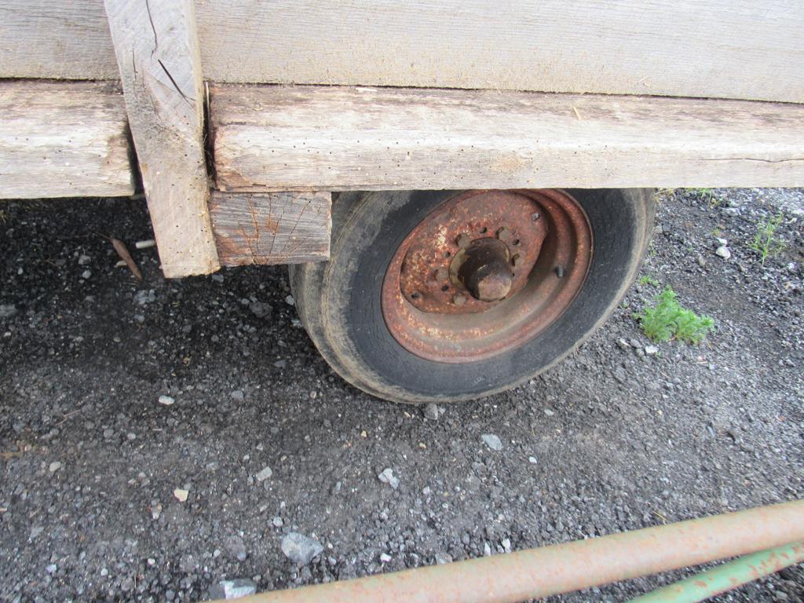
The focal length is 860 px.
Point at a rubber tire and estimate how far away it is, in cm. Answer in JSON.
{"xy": [412, 375], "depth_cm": 154.5}
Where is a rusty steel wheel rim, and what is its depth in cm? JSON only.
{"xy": [486, 272], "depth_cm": 145.1}
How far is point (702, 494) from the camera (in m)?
1.586
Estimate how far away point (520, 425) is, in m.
1.663
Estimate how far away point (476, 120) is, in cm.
115.2
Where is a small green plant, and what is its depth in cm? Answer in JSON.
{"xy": [673, 320], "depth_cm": 195.1}
